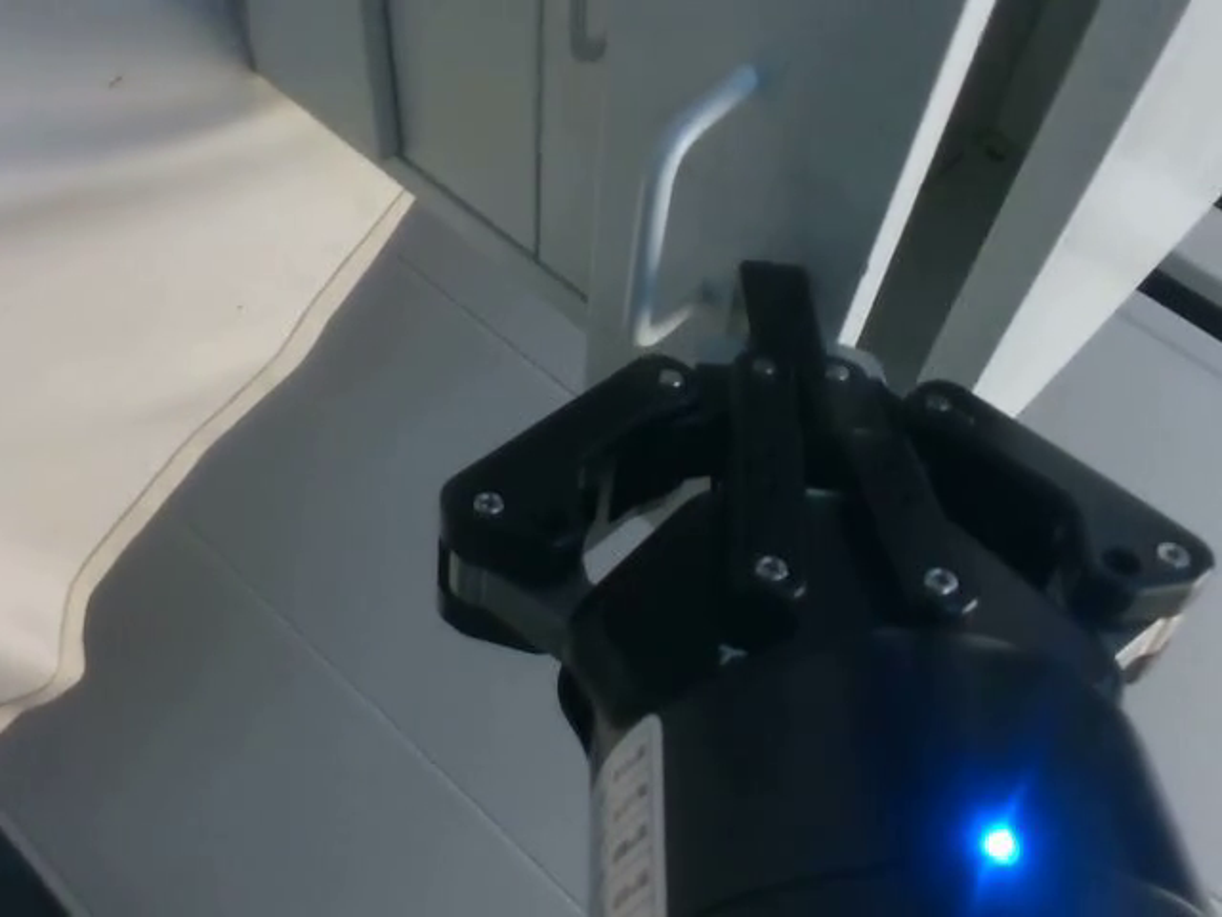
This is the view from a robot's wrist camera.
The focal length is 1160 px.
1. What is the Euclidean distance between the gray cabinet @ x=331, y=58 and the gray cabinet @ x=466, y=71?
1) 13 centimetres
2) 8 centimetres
2)
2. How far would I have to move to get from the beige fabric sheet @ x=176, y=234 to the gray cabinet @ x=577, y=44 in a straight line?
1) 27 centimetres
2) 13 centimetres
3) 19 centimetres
1)
